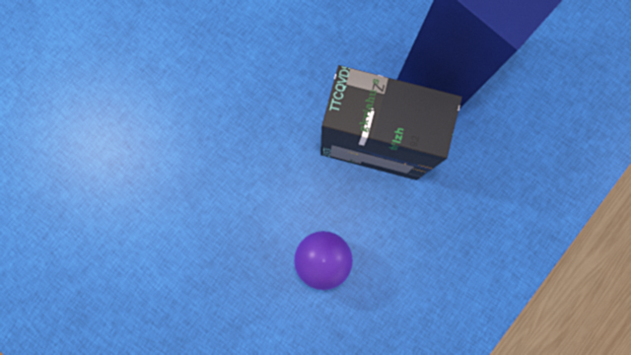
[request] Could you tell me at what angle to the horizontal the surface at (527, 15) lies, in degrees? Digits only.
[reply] 0
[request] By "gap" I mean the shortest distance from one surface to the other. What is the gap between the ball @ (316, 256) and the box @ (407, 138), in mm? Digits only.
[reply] 89
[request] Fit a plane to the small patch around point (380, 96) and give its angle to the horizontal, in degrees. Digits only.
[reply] 0
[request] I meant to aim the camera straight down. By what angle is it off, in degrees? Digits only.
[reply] 8
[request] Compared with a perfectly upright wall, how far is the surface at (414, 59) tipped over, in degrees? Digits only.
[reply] 0
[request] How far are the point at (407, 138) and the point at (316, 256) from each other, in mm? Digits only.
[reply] 168
